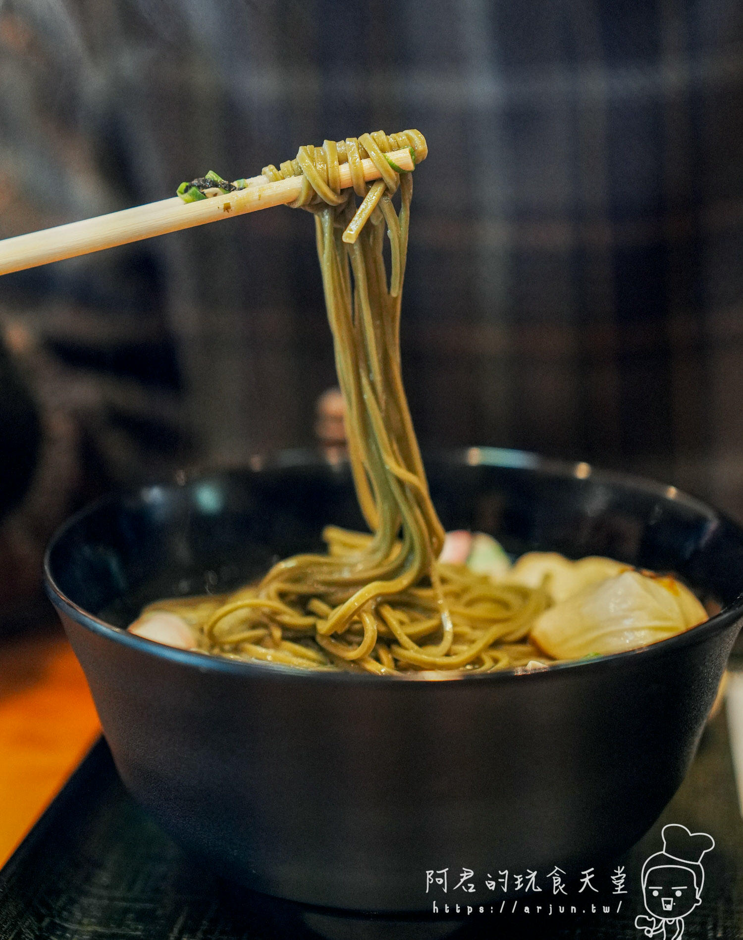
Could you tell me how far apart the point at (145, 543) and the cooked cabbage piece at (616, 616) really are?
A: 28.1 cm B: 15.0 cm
B
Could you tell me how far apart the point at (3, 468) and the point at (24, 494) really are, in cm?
1.5 cm
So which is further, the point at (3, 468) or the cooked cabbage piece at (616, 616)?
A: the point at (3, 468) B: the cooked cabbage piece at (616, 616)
A
